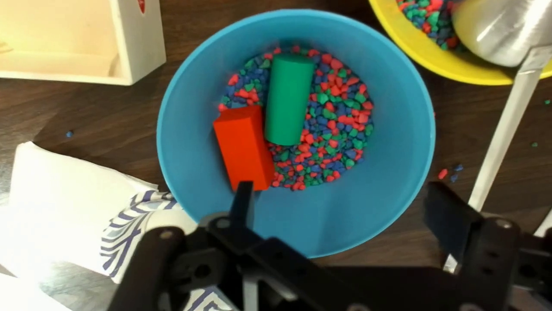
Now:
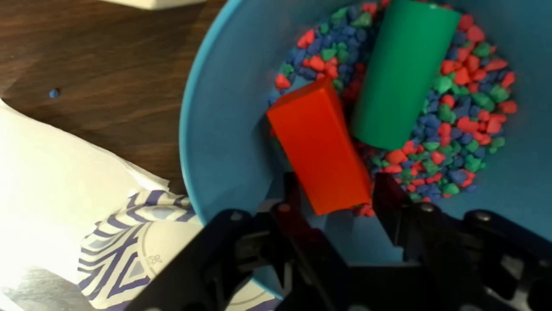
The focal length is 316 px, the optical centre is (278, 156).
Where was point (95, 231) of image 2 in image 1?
[111, 225]
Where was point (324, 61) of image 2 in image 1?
[247, 91]
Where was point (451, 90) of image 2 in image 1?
[330, 99]
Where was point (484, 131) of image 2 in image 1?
[358, 122]
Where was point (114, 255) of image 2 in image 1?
[125, 242]
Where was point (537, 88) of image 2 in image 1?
[376, 93]
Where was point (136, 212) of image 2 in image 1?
[137, 207]
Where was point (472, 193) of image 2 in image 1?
[362, 164]
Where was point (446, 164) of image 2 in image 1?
[342, 147]
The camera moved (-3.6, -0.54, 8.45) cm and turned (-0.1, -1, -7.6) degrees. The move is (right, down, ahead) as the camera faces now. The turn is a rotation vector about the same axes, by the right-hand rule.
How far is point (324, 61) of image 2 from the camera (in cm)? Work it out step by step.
Same point in image 1: (247, 91)
Lens distortion: small
With the camera's turn undone = (247, 91) rotated by (0.1, 1, 7.6) degrees = (261, 87)
Parallax in x = 261 - 324 = -63 px
Pixels from centre = 261 - 278 = -17 px
Depth = (focal length * move right - pixels from centre * move ahead) / parallax = (316 * (-3.6) - (-17) * 8.45) / (-63) = (-1137.6 - (-143.65)) / (-63) = -993.95 / (-63) = 15.8 cm
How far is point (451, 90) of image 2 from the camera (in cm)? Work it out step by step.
Same point in image 1: (330, 99)
Lens distortion: small
With the camera's turn undone = (330, 99) rotated by (0.1, 1, 7.6) degrees = (343, 106)
Parallax in x = 343 - 451 = -108 px
Pixels from centre = 343 - 278 = 65 px
Depth = (focal length * move right - pixels from centre * move ahead) / parallax = (316 * (-3.6) - 65 * 8.45) / (-108) = (-1137.6 - 549.25) / (-108) = -1686.85 / (-108) = 15.6 cm
